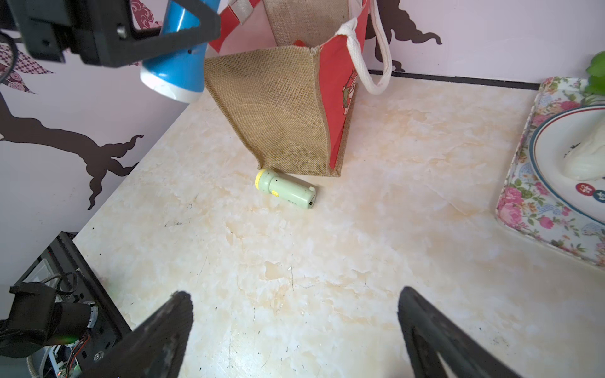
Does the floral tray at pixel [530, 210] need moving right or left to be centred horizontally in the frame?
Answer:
Left.
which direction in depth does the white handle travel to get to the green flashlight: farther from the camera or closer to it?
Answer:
Farther.
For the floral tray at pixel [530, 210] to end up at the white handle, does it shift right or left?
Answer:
Left.
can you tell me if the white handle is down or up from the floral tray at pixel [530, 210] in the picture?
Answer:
Up.
